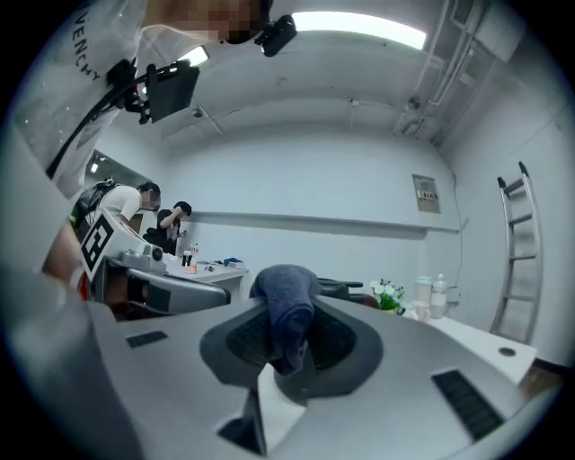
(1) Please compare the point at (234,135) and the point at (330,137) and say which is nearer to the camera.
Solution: The point at (330,137).
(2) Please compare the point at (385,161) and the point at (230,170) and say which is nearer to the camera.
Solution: The point at (385,161).
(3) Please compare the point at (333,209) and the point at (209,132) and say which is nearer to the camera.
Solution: The point at (333,209).
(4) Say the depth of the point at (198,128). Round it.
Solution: 2.0 meters.
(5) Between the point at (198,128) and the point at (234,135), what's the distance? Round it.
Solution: 0.8 meters.
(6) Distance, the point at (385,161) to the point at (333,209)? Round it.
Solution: 1.1 meters.
